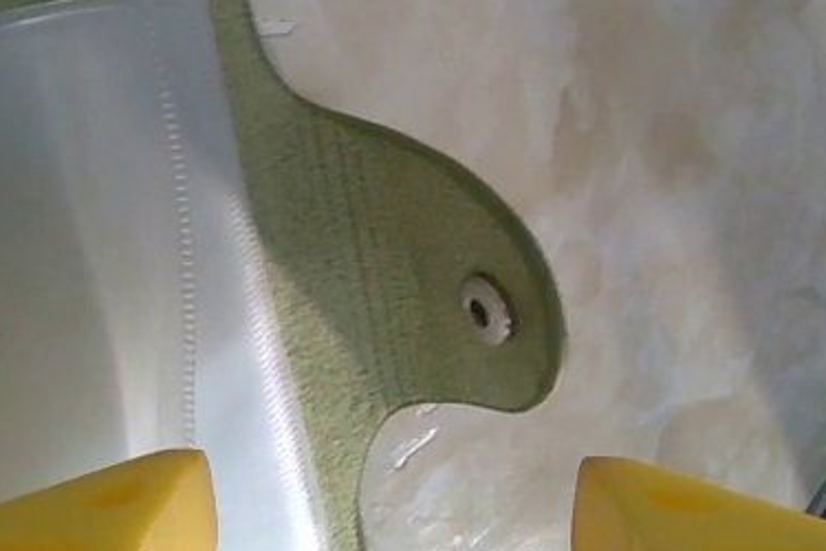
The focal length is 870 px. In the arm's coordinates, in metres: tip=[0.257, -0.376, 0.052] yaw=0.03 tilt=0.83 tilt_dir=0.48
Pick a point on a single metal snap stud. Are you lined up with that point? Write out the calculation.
Single metal snap stud: at (487, 309)
Spot straight below the gripper: (244, 423)
Error right in the picture ≈ 0.023 m
Error up in the picture ≈ 0.015 m
Picture right, in the arm's axes = (cos(yaw), sin(yaw)) = (cos(0.03), sin(0.03)) = (1.000, 0.030)
Picture up, in the arm's axes = (-sin(yaw), cos(yaw)) = (-0.030, 1.000)
Move = error right × picture right + error up × picture up = 0.023 × (1.000, 0.030) + 0.015 × (-0.030, 1.000) = (0.023, 0.016) m
Goal = tip + move = (0.257, -0.376) + (0.023, 0.016) = (0.280, -0.360) m
Length of the move = √(0.023² + 0.016²) = 0.028 m
Lined up (within 0.02 m)? 0.028 ≥ 0.02, so no
